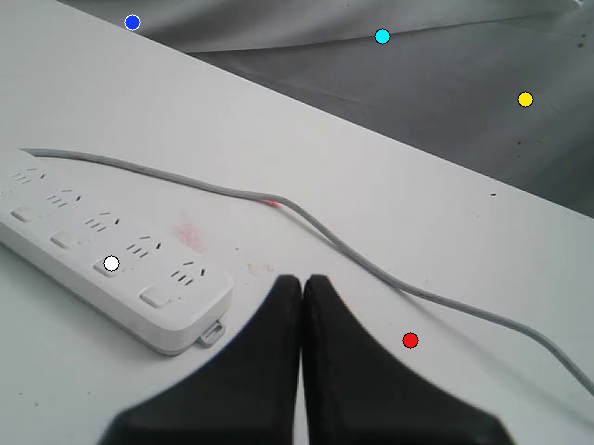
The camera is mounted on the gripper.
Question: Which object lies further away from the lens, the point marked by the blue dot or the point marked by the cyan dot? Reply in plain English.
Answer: Seen from the camera, of the point marked by the blue dot and the point marked by the cyan dot the further one is the point marked by the blue dot.

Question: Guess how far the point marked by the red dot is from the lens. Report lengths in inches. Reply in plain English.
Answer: The camera sees the point marked by the red dot at a depth of 14.4 inches.

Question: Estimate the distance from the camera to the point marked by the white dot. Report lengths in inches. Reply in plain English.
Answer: The picture puts the point marked by the white dot at a depth of 12.4 inches.

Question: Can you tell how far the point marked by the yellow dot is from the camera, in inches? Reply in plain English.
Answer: The range from the camera to the point marked by the yellow dot is 42.4 inches.

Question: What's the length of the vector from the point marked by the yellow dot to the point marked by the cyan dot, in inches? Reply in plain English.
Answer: Taking depth into account, the point marked by the yellow dot and the point marked by the cyan dot are 14.4 inches apart.

